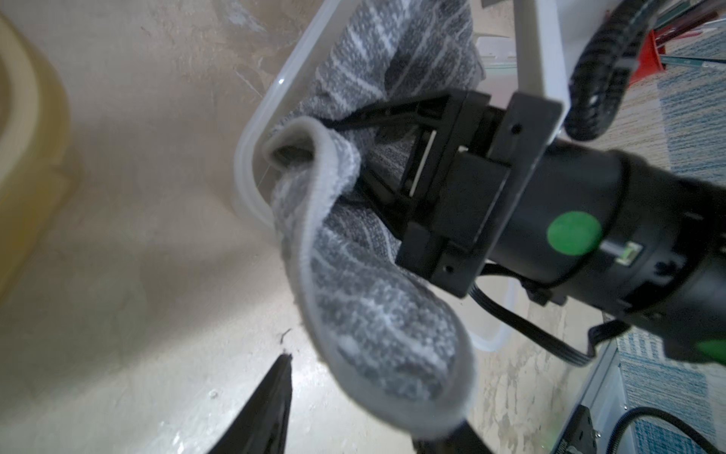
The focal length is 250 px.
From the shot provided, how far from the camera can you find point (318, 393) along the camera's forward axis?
0.522 feet

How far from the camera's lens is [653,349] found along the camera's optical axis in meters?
0.45

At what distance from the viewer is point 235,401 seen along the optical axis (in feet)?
0.44

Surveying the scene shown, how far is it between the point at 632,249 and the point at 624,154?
0.04 meters

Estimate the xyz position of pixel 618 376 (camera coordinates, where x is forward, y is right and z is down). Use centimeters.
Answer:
(47.0, 49.6, 27.2)

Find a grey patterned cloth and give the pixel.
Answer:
(365, 314)

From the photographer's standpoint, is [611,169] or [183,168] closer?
[611,169]

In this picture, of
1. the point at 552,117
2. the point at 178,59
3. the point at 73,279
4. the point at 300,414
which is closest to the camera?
the point at 552,117

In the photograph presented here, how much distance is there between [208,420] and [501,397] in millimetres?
279

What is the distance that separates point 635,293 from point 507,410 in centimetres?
25.0

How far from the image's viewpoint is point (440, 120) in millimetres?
111

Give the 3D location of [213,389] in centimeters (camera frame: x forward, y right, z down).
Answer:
(12.9, -7.0, 8.1)

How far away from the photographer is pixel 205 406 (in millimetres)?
127

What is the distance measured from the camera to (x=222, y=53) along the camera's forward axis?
143 mm

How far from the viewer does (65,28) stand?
110 mm

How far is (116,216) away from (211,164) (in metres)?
0.05

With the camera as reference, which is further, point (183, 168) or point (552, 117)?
point (183, 168)

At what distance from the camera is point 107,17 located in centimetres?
11.7
